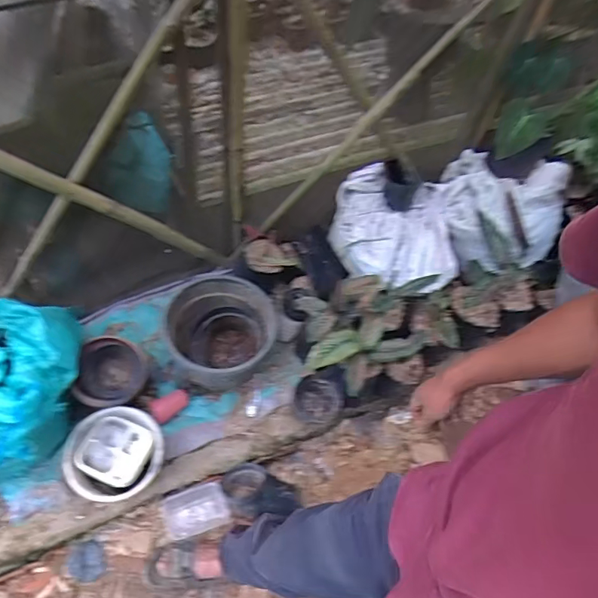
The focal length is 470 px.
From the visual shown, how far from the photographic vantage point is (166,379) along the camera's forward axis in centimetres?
149.5

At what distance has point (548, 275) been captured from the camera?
170.7 centimetres

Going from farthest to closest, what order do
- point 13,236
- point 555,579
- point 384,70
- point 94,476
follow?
point 384,70
point 13,236
point 94,476
point 555,579

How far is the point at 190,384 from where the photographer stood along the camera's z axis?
149.1cm

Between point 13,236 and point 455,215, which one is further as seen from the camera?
point 455,215

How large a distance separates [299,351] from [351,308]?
272mm

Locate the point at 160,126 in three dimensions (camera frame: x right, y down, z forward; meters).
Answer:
(-0.486, -0.598, 1.647)

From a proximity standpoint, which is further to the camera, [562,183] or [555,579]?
[562,183]

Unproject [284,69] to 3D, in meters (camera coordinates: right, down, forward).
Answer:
(-0.066, -0.954, 2.035)

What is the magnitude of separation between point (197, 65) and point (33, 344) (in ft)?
4.321

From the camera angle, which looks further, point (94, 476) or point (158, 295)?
point (158, 295)

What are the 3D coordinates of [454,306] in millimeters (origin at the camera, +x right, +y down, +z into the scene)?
(499, 28, 1580)

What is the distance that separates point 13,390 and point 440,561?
0.967 m

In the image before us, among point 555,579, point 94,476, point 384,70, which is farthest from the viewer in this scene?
point 384,70

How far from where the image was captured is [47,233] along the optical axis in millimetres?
1213

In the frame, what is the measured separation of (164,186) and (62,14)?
0.545 metres

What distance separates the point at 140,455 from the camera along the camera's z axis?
4.060 feet

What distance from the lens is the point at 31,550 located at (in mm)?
1207

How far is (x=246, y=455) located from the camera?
139.8 centimetres

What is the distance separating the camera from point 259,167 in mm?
1675

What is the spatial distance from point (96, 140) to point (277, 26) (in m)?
1.411

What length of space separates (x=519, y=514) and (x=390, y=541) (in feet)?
0.918

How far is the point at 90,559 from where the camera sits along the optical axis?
124.2 centimetres
